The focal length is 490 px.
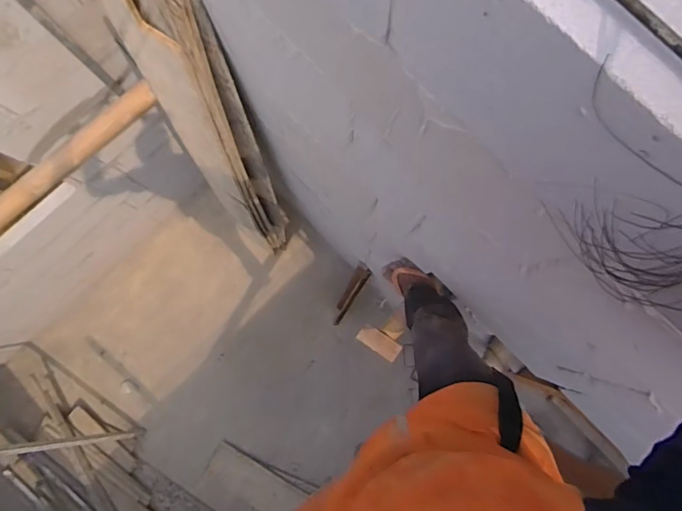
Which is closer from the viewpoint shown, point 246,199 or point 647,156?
point 647,156

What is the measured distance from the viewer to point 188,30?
106.3 centimetres

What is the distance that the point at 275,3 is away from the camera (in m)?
0.698

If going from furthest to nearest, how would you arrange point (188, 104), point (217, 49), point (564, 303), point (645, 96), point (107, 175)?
point (107, 175)
point (188, 104)
point (217, 49)
point (564, 303)
point (645, 96)

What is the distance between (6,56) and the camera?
64.43 inches

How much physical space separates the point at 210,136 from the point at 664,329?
141.4 centimetres

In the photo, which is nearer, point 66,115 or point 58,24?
point 58,24

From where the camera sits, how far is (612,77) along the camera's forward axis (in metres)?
0.309

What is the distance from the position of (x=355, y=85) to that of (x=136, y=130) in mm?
2213

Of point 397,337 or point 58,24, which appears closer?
point 397,337

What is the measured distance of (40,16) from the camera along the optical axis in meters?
1.571

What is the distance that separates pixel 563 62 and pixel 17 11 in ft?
5.762

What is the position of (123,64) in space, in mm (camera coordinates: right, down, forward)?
(-933, -821, 2095)

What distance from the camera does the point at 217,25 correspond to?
1083mm

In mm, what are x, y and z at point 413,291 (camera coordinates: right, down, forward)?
(208, 103, 1391)

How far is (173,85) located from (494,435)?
1201mm

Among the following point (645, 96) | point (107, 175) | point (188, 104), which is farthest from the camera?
point (107, 175)

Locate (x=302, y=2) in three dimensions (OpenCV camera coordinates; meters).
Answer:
(-0.051, -0.332, 0.639)

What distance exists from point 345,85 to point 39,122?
173.9 cm

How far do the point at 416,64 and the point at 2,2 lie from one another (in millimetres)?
1572

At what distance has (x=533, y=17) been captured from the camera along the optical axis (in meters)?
0.323

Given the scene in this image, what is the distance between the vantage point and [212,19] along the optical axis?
1063 millimetres

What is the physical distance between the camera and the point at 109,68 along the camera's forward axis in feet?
6.600
